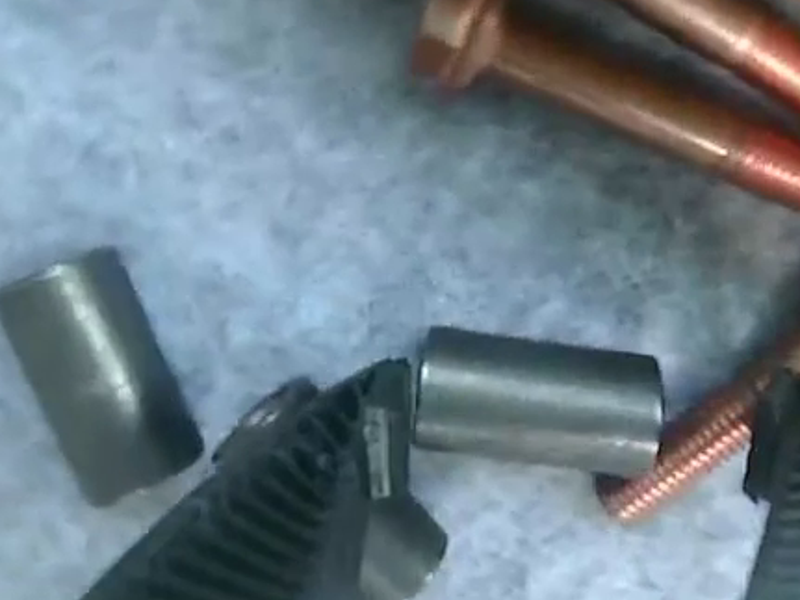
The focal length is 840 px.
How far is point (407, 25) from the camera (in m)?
0.12
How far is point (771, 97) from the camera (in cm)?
11.1
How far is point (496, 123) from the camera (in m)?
0.12
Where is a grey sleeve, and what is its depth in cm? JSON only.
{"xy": [539, 400], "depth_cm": 11.0}
